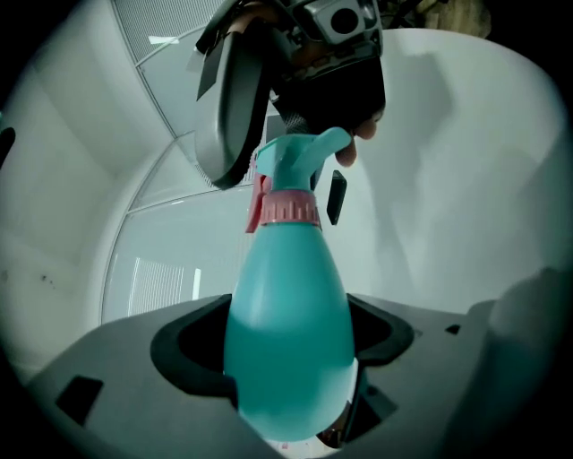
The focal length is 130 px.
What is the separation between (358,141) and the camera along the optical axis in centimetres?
20.8

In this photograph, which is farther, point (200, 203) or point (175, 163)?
point (175, 163)

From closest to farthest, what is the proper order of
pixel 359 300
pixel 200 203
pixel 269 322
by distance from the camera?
pixel 269 322, pixel 359 300, pixel 200 203

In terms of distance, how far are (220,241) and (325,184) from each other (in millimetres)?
537

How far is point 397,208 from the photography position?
150mm

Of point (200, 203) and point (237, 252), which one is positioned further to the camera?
point (200, 203)

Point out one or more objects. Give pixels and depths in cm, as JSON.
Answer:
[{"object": "spray bottle", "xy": [285, 305], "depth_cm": 6.3}, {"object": "pink collar", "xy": [288, 207], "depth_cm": 8.4}]

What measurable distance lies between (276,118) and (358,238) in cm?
140.6

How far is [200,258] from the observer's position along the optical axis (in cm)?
59.7

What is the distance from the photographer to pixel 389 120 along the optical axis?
12.1 centimetres

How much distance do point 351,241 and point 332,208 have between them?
0.413ft

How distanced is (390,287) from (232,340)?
0.223 metres

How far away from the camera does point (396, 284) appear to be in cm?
15.8

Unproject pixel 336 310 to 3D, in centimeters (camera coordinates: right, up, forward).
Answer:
(2.8, -4.7, 6.8)

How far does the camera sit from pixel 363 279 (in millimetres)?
260

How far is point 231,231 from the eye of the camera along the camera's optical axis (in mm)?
640

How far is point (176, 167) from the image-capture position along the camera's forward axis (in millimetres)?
1018

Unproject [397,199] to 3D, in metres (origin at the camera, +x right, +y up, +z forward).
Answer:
(0.146, 0.039, 0.147)
